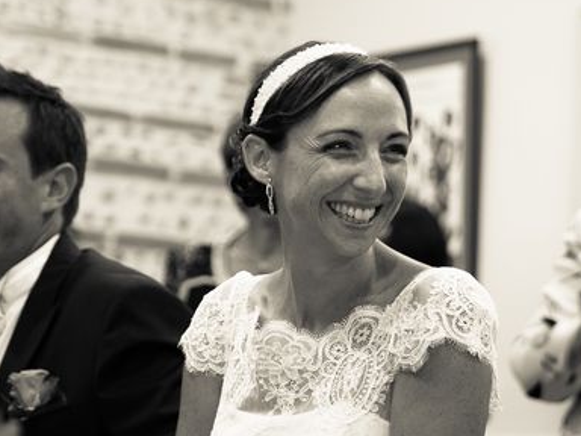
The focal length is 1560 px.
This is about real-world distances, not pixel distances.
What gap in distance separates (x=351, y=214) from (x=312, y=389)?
0.35 m

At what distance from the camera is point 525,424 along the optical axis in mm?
6092

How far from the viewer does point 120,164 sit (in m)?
7.21

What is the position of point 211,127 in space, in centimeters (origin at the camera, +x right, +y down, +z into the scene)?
(-38, -43, 744)

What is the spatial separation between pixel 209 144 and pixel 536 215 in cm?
189

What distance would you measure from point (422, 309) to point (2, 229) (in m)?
1.26

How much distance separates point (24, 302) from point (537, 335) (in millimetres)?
1346

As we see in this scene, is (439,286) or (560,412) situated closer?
(439,286)

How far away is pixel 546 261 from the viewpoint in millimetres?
6134

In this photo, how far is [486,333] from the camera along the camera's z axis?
2786 millimetres

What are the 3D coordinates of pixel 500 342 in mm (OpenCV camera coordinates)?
(858, 511, 6418)

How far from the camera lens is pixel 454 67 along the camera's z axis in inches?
260

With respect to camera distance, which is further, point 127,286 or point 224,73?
point 224,73

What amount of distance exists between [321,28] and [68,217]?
12.6 feet

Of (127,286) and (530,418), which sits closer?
(127,286)

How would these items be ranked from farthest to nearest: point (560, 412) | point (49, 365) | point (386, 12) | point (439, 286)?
point (386, 12) > point (560, 412) > point (49, 365) > point (439, 286)

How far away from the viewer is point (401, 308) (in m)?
2.90

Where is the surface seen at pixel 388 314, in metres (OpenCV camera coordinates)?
(0.18, 0.18, 2.92)

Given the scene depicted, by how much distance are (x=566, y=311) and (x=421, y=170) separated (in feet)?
8.74

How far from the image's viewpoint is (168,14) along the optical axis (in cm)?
738

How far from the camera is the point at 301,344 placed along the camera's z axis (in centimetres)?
303

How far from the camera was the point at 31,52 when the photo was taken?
7.02m

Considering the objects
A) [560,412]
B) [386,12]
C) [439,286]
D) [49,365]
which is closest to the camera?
[439,286]
